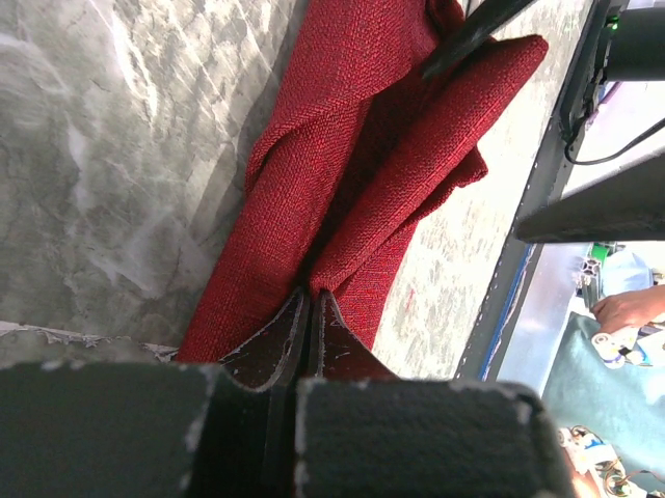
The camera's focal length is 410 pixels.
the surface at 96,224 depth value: 9.5 centimeters
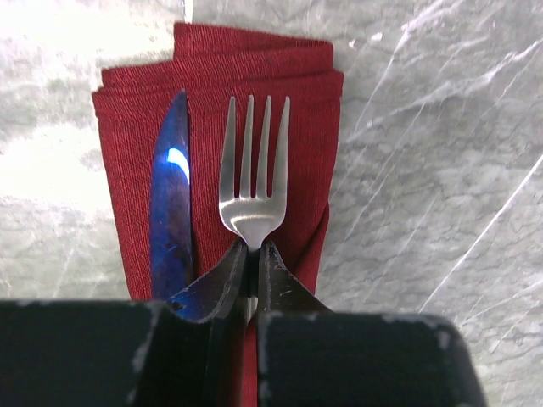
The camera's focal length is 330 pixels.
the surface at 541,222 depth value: 19.4 centimeters
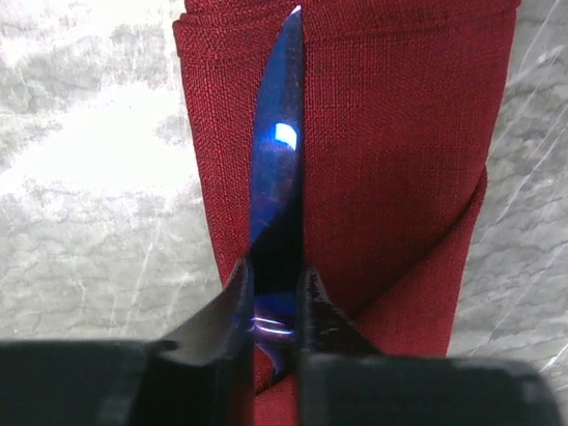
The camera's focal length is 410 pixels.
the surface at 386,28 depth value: 11.0 centimeters
